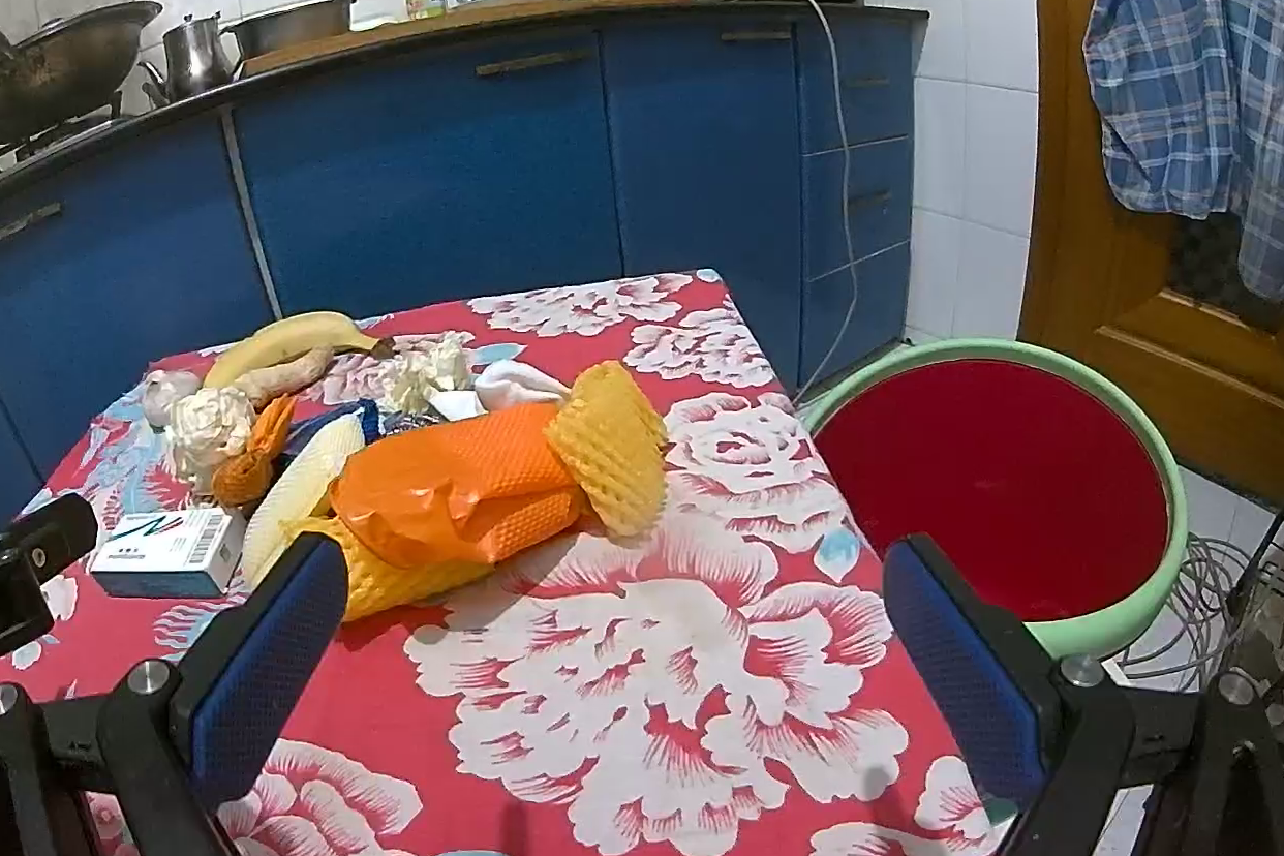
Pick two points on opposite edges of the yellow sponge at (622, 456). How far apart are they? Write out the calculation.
True span ≈ 6.7 cm
Edge pixels: (573, 385), (659, 509)
Apparent span = sqrt((659 - 573)^2 + (509 - 385)^2) = 151 px
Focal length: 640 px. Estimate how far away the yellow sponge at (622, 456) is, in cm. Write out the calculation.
Distance = focal length * true span / apparent span = 640 * 6.7 / 151 = 28.4 cm
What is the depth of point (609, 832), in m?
0.154
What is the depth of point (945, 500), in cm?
44.1
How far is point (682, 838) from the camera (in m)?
0.150
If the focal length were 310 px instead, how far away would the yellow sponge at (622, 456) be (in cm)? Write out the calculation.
Distance = focal length * true span / apparent span = 310 * 6.7 / 151 = 13.8 cm
